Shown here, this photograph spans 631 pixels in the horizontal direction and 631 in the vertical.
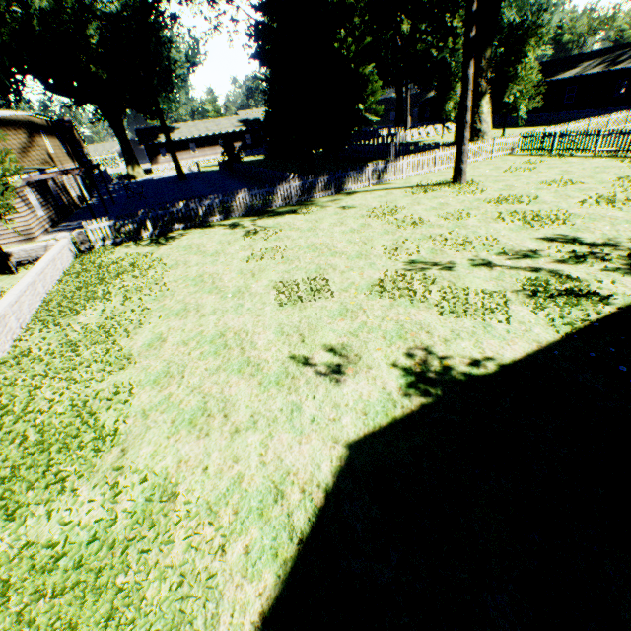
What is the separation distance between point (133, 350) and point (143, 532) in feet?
14.1

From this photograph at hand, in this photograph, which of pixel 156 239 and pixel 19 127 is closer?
pixel 156 239

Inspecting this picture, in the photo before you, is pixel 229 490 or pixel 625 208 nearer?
pixel 229 490

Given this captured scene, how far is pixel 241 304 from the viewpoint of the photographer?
8234 millimetres

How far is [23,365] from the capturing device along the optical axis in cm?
694

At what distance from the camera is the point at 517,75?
849 inches

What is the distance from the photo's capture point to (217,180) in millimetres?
32438

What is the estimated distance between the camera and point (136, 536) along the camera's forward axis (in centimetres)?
360

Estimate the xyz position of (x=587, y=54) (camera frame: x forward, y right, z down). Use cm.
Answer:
(3756, 3234, -3105)

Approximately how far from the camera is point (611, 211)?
1049 centimetres

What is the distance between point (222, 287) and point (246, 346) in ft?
11.1

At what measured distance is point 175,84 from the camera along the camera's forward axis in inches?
1646

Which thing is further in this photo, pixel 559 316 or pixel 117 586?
pixel 559 316

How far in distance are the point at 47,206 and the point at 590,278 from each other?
29026mm

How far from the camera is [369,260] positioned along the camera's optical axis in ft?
31.4

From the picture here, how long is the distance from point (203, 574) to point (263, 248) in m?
10.1

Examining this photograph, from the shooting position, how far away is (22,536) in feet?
12.4

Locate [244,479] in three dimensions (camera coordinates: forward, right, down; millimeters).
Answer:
(4047, -917, 2106)

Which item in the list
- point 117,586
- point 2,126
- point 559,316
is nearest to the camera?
point 117,586

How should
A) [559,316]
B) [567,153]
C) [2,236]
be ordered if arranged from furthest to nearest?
[567,153] > [2,236] > [559,316]

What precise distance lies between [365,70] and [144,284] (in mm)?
53965

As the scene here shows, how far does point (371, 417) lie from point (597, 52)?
2178 inches

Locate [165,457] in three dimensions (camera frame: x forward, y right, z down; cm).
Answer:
(448, -214, 202)
